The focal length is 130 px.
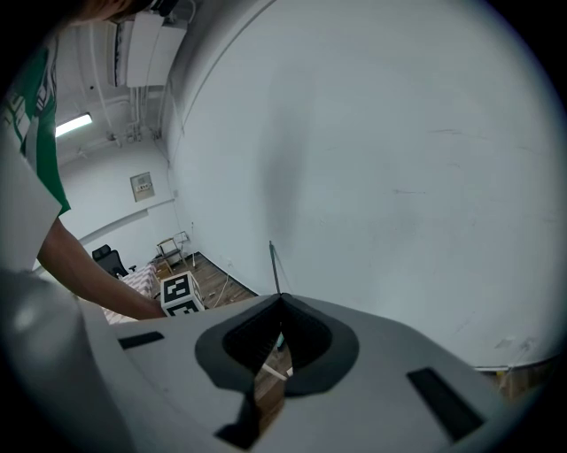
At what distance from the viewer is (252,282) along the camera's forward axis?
1272mm

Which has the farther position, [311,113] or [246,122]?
[246,122]

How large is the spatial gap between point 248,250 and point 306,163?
0.807m

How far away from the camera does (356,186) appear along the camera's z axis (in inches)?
15.98

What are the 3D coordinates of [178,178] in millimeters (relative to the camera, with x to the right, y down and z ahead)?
(-1778, -809, 1848)

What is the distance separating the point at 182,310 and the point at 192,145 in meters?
1.533

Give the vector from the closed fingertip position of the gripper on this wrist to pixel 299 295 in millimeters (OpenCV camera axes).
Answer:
(112, 405, 722)

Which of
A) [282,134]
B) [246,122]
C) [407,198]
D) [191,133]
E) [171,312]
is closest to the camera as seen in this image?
[171,312]

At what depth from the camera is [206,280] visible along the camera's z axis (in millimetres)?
1831

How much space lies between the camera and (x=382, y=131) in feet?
0.944

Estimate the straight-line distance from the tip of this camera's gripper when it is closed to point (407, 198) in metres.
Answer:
0.449

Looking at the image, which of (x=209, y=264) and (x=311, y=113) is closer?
(x=311, y=113)

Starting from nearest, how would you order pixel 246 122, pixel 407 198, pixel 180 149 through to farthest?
1. pixel 407 198
2. pixel 246 122
3. pixel 180 149

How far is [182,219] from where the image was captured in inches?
99.78

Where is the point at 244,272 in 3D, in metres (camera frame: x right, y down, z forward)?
(-0.407, 0.469, 1.295)

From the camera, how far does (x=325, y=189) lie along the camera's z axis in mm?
484

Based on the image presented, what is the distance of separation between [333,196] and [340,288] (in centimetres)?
44.7

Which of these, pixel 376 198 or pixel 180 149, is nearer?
pixel 376 198

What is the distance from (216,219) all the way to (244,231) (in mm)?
491

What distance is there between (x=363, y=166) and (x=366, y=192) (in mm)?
83

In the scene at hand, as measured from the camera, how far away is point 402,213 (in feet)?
1.100

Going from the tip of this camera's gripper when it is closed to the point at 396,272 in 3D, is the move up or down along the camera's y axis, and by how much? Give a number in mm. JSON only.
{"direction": "down", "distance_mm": 122}

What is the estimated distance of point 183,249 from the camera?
8.535 feet

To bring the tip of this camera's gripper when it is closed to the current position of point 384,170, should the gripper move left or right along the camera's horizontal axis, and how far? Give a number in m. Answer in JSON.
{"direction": "right", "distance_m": 0.307}

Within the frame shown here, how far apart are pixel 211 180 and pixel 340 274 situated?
1190mm

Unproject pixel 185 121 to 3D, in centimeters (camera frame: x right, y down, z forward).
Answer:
(-108.4, -115.4, 105.2)

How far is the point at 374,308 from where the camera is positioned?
50.2 cm
